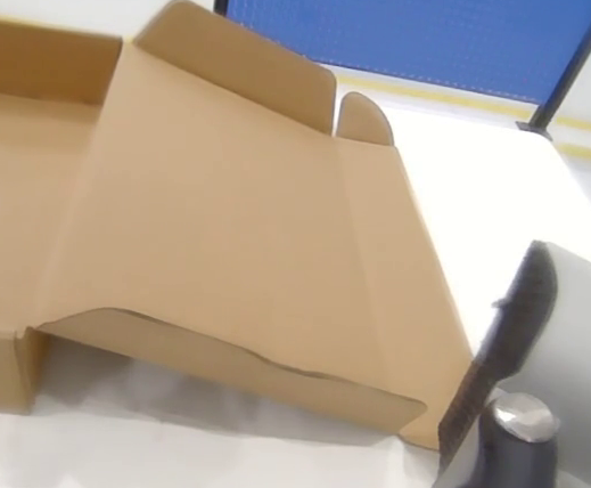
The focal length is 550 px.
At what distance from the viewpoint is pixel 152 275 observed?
283 millimetres

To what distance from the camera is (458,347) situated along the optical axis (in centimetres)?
37.6

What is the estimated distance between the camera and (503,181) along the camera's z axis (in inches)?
22.04

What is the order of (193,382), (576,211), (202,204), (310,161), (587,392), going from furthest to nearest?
1. (576,211)
2. (310,161)
3. (202,204)
4. (193,382)
5. (587,392)

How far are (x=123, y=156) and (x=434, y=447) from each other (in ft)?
0.840

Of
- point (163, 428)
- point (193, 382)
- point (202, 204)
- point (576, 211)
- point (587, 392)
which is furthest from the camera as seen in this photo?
point (576, 211)

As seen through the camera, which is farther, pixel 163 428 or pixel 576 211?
pixel 576 211

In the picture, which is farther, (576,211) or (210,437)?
(576,211)

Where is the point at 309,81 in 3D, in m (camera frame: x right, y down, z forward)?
(0.009, -0.146, 0.507)

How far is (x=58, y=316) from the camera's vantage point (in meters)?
0.228

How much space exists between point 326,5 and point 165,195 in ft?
7.100

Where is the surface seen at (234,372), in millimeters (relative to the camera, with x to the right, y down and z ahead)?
(-29, 58, 243)

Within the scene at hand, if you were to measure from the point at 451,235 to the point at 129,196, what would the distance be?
277mm

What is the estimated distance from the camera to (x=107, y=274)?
269 mm

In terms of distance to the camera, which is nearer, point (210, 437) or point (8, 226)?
point (210, 437)

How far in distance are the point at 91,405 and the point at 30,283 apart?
0.098 metres

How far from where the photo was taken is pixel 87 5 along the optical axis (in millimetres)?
2229

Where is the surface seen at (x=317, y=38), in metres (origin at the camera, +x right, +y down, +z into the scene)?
(0.078, -0.863, 2.367)

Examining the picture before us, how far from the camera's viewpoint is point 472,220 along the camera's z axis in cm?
49.9

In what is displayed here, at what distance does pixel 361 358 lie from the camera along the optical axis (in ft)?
1.060

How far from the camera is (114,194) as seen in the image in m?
0.315

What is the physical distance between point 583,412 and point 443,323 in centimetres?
31.6

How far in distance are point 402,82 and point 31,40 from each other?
2.284 m
